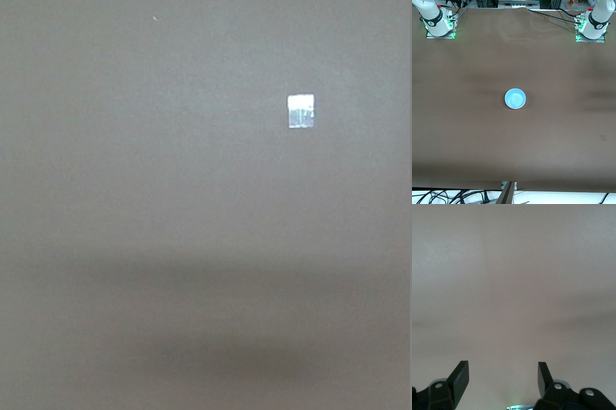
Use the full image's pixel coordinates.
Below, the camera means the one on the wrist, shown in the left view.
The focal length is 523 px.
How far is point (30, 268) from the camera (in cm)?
54.7
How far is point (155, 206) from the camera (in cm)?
53.0
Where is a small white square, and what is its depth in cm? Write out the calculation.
Pixel: (301, 112)
Edges: (301, 94), (301, 128)
Apparent size = 128 - 94 = 34 px
Actual size: about 3.2 cm
Distance = focal length * actual size / apparent size = 523 * 3.2 / 34 = 49.2 cm
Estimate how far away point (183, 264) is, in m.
0.542
